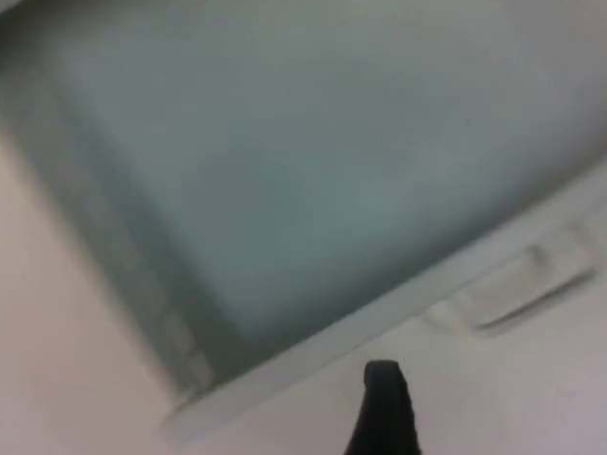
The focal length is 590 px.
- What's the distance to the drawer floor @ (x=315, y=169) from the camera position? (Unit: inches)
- 12.1 inches
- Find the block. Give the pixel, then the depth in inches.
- not in view
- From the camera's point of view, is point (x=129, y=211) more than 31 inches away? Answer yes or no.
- no
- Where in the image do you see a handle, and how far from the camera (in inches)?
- (x=523, y=285), 11.1 inches
